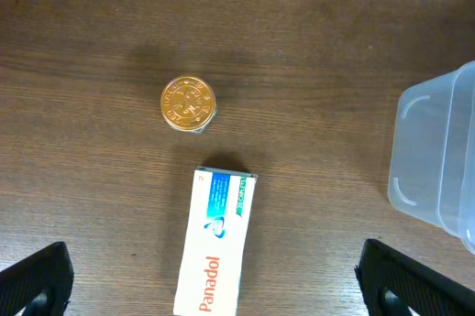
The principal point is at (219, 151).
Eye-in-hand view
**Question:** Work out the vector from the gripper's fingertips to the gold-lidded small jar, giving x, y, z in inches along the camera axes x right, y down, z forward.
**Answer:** [-0.8, -2.8, 4.6]

